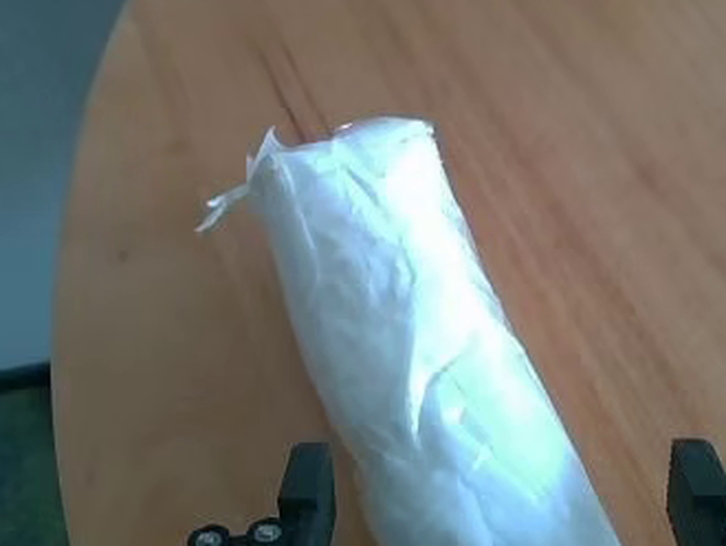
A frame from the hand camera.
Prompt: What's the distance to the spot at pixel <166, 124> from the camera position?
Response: 27.3 centimetres from the camera.

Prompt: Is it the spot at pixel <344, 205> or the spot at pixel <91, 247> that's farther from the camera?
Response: It's the spot at pixel <91, 247>.

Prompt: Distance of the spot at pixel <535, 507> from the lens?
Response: Depth: 16.7 centimetres.

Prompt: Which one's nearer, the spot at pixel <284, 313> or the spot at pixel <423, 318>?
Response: Going with the spot at pixel <423, 318>.

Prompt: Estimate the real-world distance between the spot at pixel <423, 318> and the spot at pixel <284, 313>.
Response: I get 6.6 centimetres.

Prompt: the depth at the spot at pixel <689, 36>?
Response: It's about 25.2 centimetres away.

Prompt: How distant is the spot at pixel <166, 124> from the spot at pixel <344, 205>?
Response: About 10.5 centimetres, straight-line.

